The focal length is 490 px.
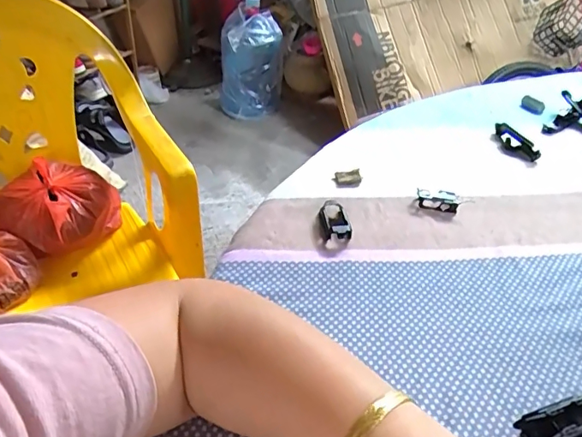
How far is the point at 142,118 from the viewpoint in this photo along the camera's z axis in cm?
106.7

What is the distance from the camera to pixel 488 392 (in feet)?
1.085

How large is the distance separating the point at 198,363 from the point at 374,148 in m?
0.341

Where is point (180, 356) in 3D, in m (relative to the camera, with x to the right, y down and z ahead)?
(-0.061, 0.076, 0.270)

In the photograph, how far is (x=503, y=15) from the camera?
7.108 ft

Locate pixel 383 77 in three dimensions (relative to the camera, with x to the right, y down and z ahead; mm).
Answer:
(396, -606, 2106)

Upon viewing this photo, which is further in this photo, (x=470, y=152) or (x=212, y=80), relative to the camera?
(x=212, y=80)

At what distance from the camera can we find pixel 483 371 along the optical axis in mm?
345

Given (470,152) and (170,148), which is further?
(170,148)

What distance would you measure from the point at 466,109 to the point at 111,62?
710 mm

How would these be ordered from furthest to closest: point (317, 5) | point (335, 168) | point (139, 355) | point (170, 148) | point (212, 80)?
point (212, 80) → point (317, 5) → point (170, 148) → point (335, 168) → point (139, 355)

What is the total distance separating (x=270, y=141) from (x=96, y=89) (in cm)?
85.8

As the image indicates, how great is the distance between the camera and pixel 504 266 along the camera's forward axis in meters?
0.422

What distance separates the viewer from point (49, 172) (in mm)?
1011

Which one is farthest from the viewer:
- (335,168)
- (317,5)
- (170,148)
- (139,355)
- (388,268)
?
(317,5)

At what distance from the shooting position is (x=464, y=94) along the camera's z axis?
680 mm

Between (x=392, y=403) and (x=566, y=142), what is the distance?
500 millimetres

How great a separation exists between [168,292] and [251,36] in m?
2.070

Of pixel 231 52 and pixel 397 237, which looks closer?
pixel 397 237

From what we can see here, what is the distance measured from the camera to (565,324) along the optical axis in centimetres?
37.7

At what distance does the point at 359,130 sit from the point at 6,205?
2.491ft

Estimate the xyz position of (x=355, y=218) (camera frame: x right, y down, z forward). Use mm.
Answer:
(60, 0, 455)

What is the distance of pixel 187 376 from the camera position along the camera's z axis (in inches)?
10.64
